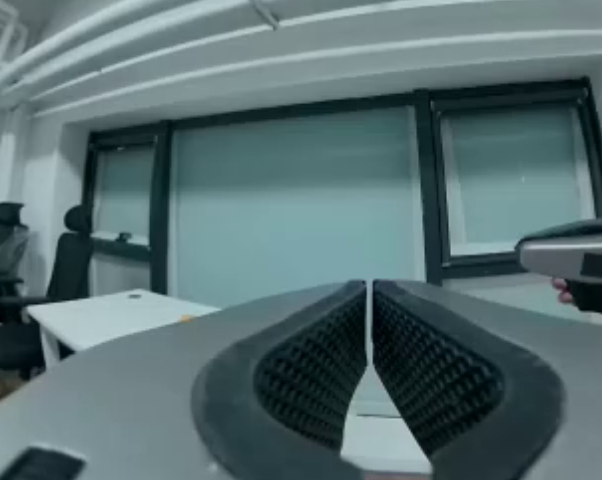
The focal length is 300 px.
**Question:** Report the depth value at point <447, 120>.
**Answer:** 1.34 m

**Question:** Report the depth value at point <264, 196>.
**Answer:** 1.82 m

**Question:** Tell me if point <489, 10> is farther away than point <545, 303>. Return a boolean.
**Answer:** False

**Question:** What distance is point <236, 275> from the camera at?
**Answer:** 1.96 m

